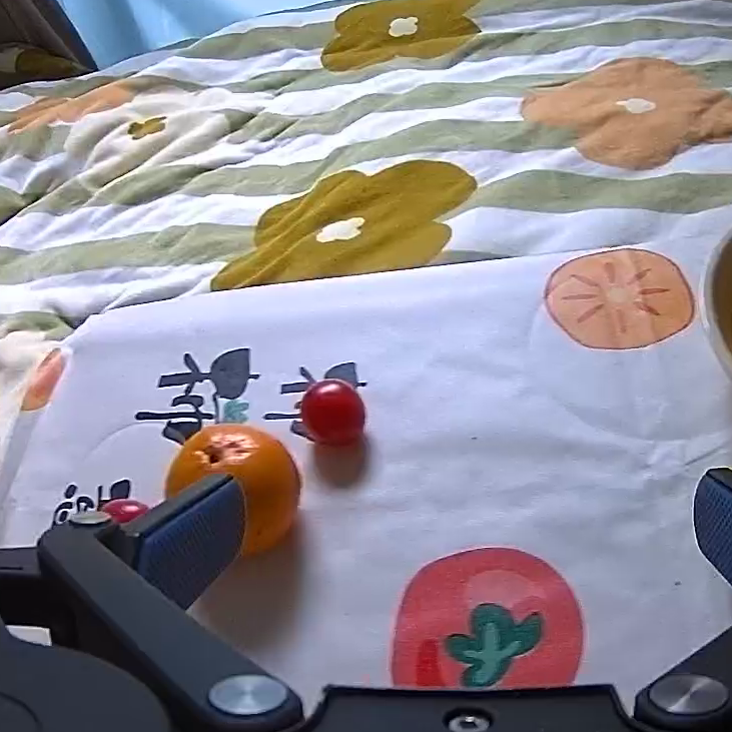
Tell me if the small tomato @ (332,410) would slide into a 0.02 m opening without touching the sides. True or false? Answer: false
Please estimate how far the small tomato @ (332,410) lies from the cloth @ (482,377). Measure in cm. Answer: The segment joining the small tomato @ (332,410) and the cloth @ (482,377) has a length of 7.8 cm.
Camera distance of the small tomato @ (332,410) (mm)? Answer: The small tomato @ (332,410) has a depth from the camera of 343 mm.
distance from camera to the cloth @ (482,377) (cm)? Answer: Seen from the camera, the cloth @ (482,377) lies at a depth of 37.5 cm.
